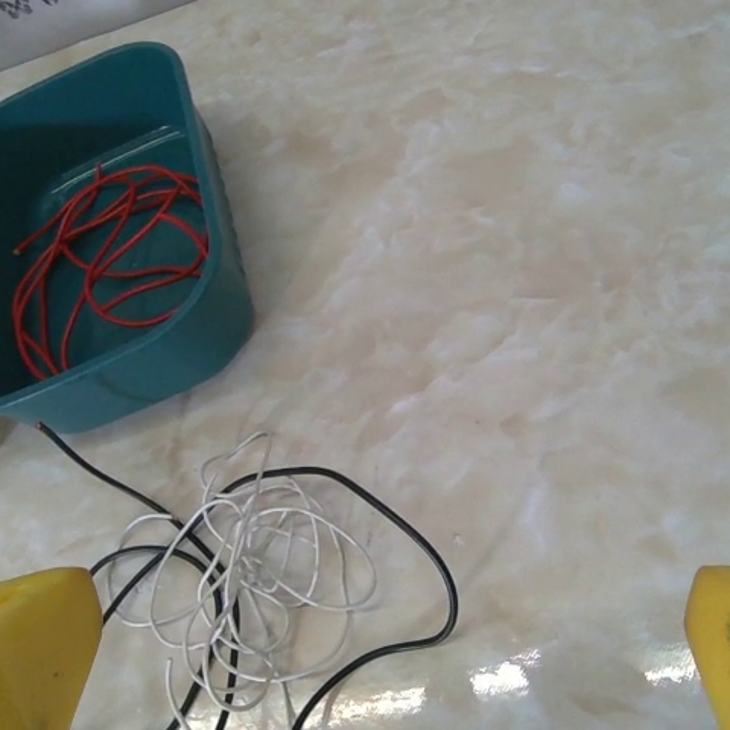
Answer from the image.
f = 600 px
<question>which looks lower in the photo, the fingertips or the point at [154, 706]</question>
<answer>the point at [154, 706]</answer>
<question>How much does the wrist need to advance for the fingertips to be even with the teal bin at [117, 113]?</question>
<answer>38.1cm</answer>
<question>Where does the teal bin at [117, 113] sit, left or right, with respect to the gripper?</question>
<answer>left</answer>
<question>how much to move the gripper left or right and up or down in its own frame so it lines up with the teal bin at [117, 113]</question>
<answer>left by 18.8cm, up by 5.5cm</answer>
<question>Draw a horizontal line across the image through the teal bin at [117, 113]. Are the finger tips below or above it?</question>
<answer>below</answer>
